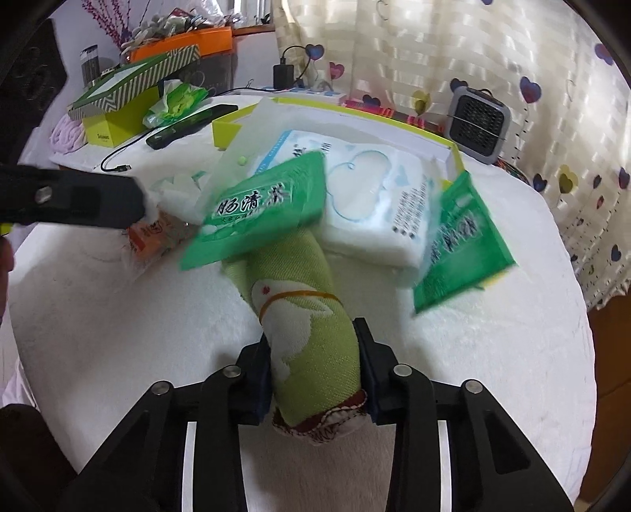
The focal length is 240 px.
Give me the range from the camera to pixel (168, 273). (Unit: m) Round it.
0.15 metres
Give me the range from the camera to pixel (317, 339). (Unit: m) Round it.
0.08 metres
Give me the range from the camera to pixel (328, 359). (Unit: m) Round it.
0.08 metres
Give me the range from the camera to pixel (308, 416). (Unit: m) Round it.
0.07 metres
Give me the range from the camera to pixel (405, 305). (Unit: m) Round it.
0.15 metres
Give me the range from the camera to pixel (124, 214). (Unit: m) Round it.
0.06 metres
